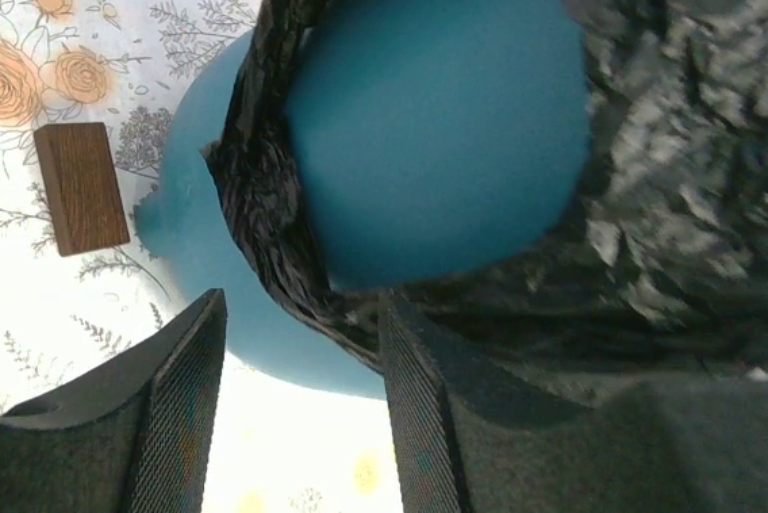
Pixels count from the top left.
Prompt: How far should the jaws open to grab the small wooden block?
Response: Approximately 3.1 cm

Prompt: Estimate the distance between the camera and the small wooden block.
Response: Approximately 26.4 cm

Prompt: Need depth of the bag from the camera.
Response: Approximately 11.2 cm

Prompt: The small wooden block at (76, 167) is how far from the bag at (705, 265)?
Response: Approximately 24.1 cm

Prompt: How long is the small wooden block?
Response: Approximately 5.9 cm

